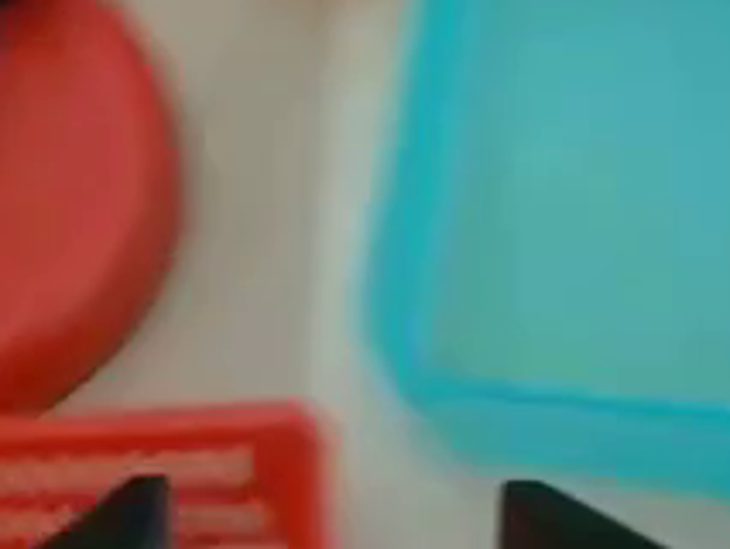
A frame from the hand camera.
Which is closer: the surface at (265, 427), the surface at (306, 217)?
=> The surface at (265, 427).
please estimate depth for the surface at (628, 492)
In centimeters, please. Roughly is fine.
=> 25 cm.
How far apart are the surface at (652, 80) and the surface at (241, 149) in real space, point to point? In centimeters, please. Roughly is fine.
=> 11 cm.
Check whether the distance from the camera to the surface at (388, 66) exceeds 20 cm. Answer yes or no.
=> Yes.
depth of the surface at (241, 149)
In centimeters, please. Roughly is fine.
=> 29 cm.
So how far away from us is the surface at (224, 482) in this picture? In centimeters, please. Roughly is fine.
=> 21 cm.
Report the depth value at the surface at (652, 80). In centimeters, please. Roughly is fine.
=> 30 cm.
